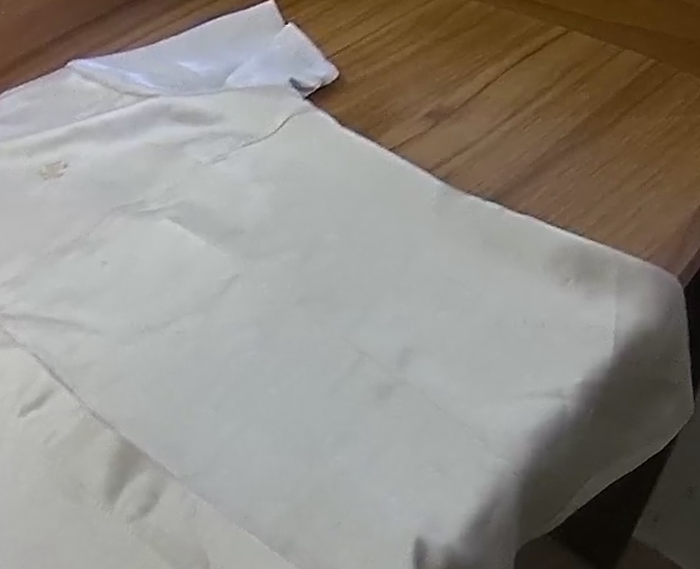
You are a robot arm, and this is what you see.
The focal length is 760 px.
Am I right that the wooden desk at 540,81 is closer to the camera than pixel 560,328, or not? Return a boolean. False
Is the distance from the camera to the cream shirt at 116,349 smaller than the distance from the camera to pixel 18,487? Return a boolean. False
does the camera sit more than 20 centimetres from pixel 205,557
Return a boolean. True
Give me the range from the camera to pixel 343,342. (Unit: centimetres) From where the picture was taken, pixel 343,342 is about 37.2 centimetres away.
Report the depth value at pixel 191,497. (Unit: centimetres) In camera coordinates, pixel 191,497 has a depth of 30.9 centimetres.
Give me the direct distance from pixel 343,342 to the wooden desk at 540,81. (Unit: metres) Taking depth into account, pixel 343,342 and the wooden desk at 540,81 are 0.305 metres apart.
